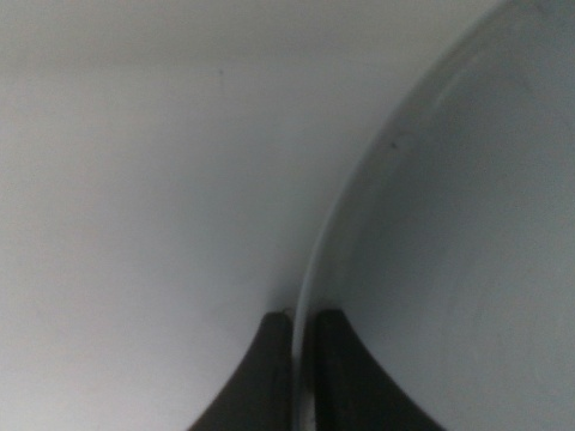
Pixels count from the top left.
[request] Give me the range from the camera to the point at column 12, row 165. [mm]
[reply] 99
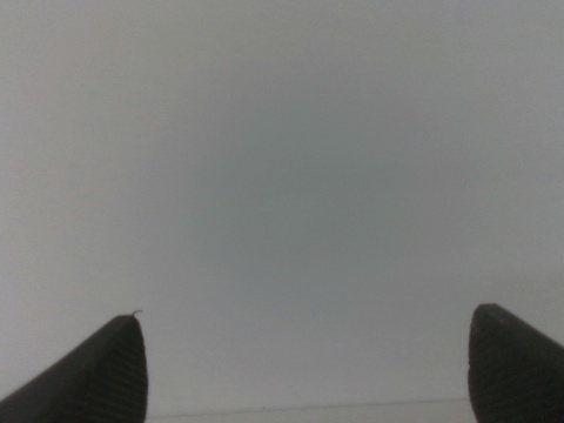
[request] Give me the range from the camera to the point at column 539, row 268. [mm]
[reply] 614
